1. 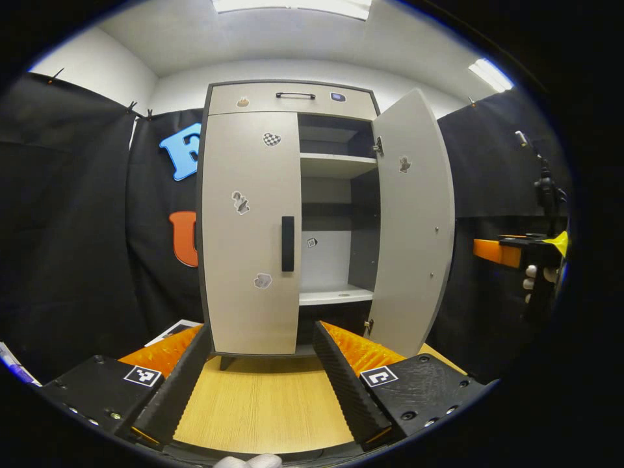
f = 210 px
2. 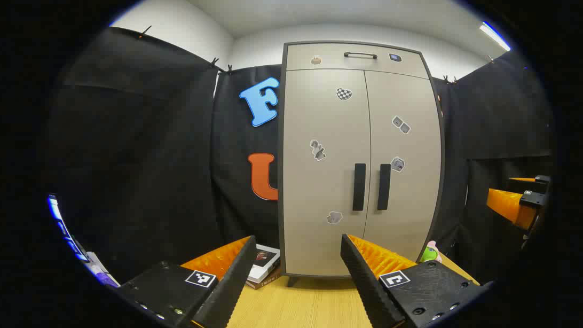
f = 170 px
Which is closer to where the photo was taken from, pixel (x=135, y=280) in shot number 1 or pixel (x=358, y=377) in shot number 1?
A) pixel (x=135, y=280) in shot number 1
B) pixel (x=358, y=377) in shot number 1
B)

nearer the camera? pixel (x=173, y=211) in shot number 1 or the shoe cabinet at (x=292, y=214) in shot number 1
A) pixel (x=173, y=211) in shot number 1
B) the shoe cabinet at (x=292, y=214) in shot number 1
B)

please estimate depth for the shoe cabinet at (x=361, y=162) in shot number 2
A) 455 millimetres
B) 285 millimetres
A)

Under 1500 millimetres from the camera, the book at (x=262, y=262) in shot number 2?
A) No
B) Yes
B)

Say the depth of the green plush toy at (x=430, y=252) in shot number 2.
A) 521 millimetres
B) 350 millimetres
A)

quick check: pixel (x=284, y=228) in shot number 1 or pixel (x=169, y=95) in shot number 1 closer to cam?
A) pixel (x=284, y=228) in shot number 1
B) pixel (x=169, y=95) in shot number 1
A)

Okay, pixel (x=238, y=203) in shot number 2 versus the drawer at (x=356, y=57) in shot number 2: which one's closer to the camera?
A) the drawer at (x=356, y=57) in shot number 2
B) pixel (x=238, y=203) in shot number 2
A)

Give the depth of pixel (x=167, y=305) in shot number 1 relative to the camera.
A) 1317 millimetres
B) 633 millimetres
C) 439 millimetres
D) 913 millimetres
D)

